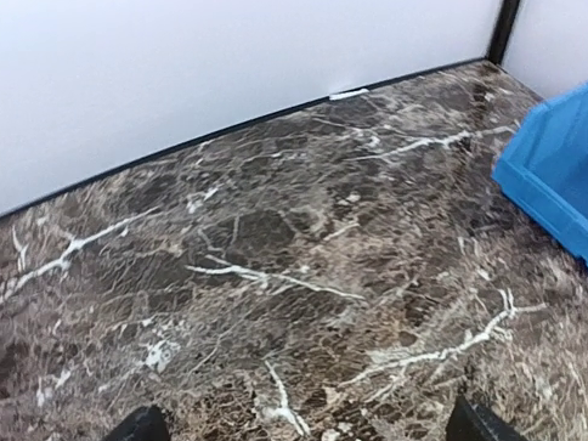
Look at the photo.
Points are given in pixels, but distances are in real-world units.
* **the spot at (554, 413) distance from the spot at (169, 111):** 536 mm.
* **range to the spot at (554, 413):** 295 mm.
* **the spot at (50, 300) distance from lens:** 361 mm.
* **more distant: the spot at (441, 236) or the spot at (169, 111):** The spot at (169, 111).
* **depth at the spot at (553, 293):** 377 mm.
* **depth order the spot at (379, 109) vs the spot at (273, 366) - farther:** The spot at (379, 109).
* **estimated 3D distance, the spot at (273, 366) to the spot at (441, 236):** 222 mm.
